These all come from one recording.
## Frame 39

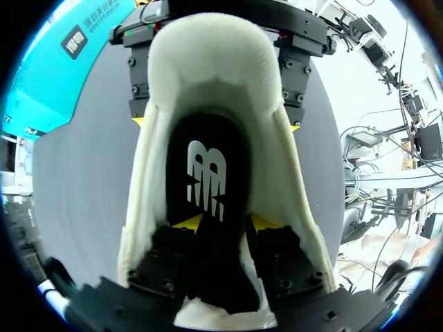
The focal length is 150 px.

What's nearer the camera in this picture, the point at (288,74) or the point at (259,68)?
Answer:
Looking at the point at (288,74) and the point at (259,68), the camera sits closer to the point at (259,68).
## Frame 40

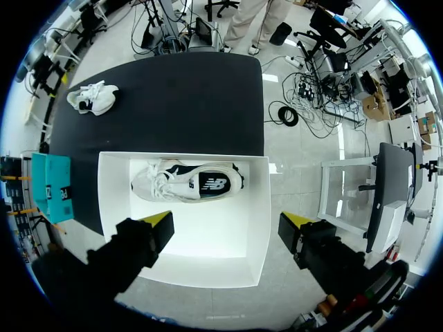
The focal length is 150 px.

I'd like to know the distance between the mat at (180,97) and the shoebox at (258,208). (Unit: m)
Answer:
The real-world distance between the mat at (180,97) and the shoebox at (258,208) is approximately 0.381 m.
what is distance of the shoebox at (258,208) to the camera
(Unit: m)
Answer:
The shoebox at (258,208) appears at a camera distance of 0.317 m.
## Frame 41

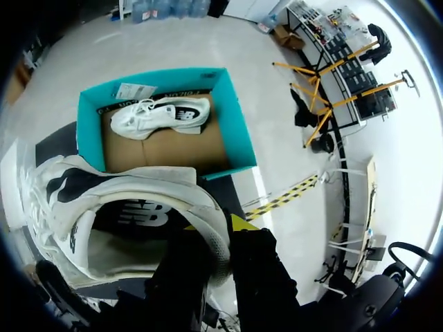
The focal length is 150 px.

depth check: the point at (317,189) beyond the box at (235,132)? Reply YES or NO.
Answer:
YES
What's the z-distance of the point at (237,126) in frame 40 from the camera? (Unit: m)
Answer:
Along the camera's viewing axis, the point at (237,126) in frame 40 is 0.405 m out.
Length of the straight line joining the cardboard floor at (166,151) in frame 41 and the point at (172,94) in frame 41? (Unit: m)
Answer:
Between the cardboard floor at (166,151) in frame 41 and the point at (172,94) in frame 41, the distance is 0.181 m.
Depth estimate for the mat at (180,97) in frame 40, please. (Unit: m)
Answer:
From the look of it, the mat at (180,97) in frame 40 is 0.402 m from the camera.
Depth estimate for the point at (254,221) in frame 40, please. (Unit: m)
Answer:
The distance from the camera to the point at (254,221) in frame 40 is 0.339 m.
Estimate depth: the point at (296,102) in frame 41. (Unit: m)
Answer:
Relative to the camera, the point at (296,102) in frame 41 sits at a depth of 1.758 m.
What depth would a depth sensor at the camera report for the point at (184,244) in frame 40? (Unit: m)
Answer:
The point at (184,244) in frame 40 is at a depth of 0.373 m.
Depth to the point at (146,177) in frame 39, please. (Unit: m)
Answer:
From where the picture was taken, the point at (146,177) in frame 39 is about 0.059 m away.
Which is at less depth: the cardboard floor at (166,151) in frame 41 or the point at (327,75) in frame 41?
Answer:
Looking at the cardboard floor at (166,151) in frame 41 and the point at (327,75) in frame 41, what sits nearer the lens is the cardboard floor at (166,151) in frame 41.
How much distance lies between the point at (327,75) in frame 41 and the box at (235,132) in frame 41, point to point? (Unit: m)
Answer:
The point at (327,75) in frame 41 and the box at (235,132) in frame 41 are 2.691 m apart.
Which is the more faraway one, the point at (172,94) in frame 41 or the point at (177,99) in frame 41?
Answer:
Of the point at (172,94) in frame 41 and the point at (177,99) in frame 41, the more remote from the camera is the point at (172,94) in frame 41.
